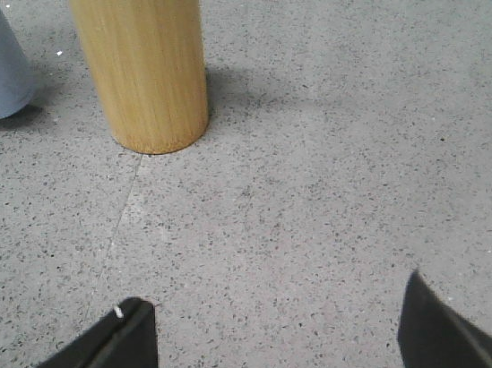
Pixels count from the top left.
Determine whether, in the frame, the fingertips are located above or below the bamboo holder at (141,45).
below
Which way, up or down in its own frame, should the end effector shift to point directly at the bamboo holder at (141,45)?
up
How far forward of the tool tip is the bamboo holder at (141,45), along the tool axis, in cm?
18.7cm
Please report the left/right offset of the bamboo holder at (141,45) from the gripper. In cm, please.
left: 8.1cm
